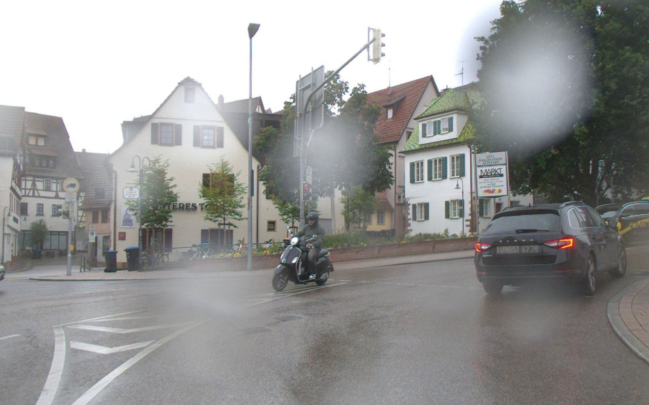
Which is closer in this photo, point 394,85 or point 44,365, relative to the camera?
point 44,365

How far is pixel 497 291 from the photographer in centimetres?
1088

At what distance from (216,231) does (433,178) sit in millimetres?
18144

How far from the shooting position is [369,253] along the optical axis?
959 inches

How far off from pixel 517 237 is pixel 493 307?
1107 millimetres

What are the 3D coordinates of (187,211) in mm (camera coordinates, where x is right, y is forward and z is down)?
(-8380, 39556, 511)

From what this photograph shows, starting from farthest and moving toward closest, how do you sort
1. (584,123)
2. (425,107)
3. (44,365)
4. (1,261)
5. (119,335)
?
(425,107)
(584,123)
(1,261)
(119,335)
(44,365)

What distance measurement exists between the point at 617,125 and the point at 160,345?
2775 cm

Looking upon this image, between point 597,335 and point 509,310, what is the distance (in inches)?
85.5

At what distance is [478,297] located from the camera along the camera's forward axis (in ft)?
35.0

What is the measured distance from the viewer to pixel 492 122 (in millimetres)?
32132

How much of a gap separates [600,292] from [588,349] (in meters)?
3.91

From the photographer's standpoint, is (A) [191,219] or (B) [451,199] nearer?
(A) [191,219]

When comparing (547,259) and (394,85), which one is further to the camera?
(394,85)

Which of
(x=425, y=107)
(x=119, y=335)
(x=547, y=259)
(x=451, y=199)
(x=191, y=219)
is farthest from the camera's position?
(x=425, y=107)

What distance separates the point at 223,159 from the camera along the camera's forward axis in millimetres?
40382

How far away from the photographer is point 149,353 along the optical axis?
23.3 ft

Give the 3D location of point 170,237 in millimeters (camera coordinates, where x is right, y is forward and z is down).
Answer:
(-9347, 39164, 2029)

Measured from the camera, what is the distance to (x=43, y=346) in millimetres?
7714

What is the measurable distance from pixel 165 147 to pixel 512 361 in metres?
32.6

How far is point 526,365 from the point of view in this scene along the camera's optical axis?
9.76 metres

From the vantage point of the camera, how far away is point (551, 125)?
30168mm

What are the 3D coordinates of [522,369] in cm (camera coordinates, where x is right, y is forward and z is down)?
(299, 971, 241)
